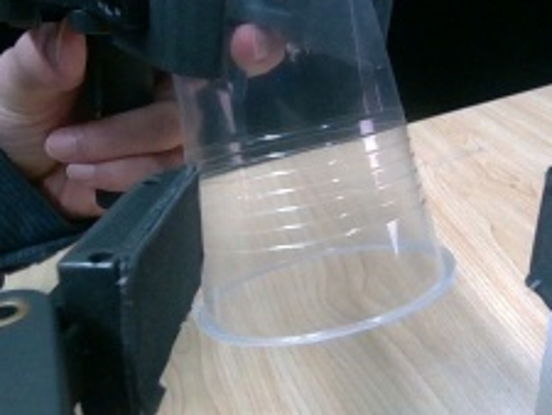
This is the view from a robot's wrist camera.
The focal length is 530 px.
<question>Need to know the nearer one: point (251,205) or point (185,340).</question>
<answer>Point (251,205) is nearer.</answer>
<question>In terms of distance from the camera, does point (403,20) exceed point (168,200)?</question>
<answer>yes</answer>
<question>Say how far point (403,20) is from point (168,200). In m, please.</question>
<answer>approx 1.115 m</answer>
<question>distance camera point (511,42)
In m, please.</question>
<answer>Close to 1.199 m.</answer>
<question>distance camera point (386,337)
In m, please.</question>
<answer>Point (386,337) sits about 0.312 m away.</answer>
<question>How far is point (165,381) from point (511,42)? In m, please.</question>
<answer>About 1.185 m, straight-line.</answer>
